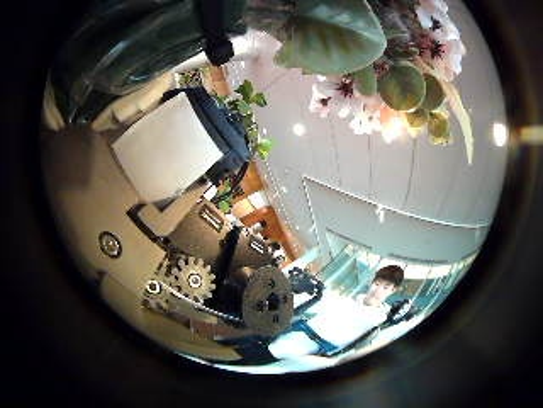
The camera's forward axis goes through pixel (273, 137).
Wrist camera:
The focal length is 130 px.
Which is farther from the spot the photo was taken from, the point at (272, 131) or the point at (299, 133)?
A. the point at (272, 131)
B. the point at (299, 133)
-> A
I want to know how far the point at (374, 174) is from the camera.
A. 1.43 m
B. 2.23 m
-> A
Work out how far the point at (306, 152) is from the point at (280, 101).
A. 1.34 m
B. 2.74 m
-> A
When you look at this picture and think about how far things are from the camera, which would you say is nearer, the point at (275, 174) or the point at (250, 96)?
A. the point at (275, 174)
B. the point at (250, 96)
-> B
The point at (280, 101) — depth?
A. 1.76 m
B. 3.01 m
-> B
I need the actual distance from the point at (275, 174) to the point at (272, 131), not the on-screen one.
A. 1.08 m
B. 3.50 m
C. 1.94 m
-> C
